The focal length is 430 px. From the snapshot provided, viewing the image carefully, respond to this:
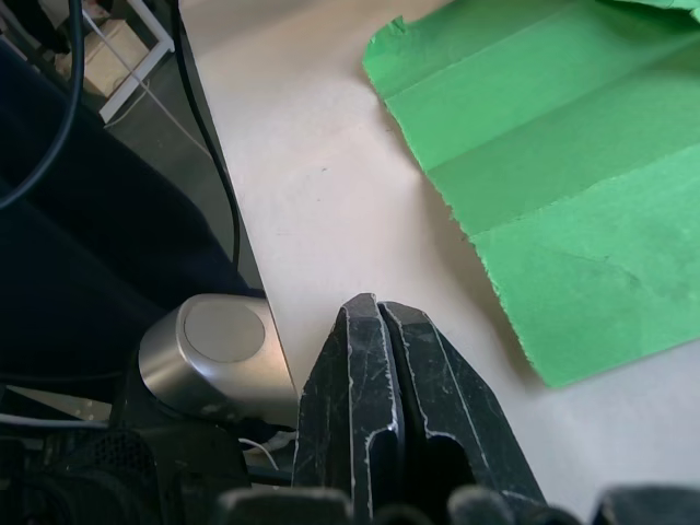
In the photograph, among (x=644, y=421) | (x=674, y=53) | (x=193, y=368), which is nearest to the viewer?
(x=644, y=421)

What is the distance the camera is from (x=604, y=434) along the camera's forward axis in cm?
8.0

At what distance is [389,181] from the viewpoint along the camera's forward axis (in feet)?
0.428

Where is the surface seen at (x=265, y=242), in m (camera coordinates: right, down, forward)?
(-0.027, -0.006, 0.135)

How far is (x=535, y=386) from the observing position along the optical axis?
0.285 feet

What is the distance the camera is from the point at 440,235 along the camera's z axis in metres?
0.114

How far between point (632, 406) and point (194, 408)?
11.35 inches

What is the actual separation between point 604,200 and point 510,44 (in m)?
0.074

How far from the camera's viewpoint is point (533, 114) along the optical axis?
121 millimetres

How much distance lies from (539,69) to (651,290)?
7.9 centimetres

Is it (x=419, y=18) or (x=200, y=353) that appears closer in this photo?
(x=419, y=18)

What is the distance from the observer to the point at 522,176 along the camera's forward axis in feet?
0.349

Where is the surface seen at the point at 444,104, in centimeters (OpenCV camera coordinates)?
(3.0, -5.0, 13.8)

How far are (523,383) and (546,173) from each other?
51 millimetres

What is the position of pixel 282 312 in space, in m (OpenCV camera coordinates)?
(-0.019, 0.014, 0.118)

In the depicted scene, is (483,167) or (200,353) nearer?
(483,167)

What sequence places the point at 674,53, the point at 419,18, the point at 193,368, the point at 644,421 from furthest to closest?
the point at 193,368, the point at 419,18, the point at 674,53, the point at 644,421

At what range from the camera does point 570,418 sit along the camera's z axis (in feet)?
0.273

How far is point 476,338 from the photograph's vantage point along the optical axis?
0.319 ft

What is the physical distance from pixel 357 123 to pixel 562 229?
82mm

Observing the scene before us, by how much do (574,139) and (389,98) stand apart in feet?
0.211

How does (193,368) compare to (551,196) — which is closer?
(551,196)

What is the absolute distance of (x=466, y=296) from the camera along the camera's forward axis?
0.339ft
